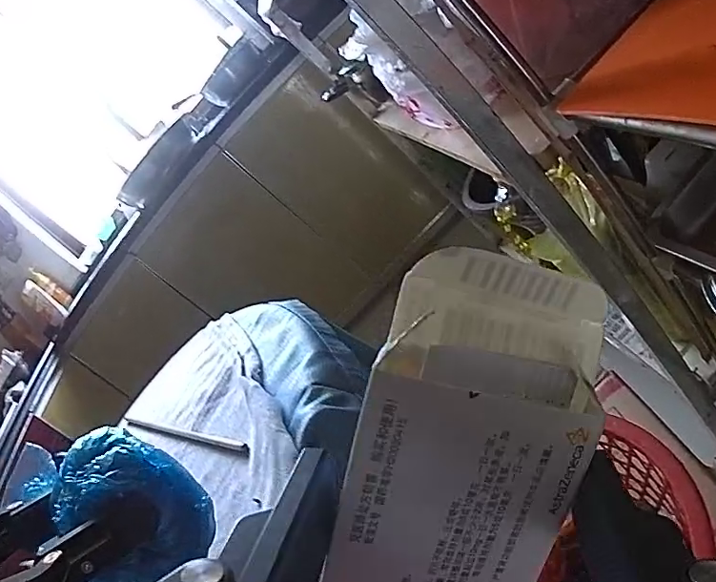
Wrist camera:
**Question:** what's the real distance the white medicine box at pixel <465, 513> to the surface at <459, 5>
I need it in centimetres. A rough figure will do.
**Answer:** 38 centimetres

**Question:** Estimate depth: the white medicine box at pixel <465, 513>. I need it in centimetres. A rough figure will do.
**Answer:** 10 centimetres

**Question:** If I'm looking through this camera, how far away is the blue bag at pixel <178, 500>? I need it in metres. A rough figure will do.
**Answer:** 0.22 metres

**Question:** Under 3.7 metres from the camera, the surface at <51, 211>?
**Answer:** Yep

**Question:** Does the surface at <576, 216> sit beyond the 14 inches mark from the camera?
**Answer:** Yep

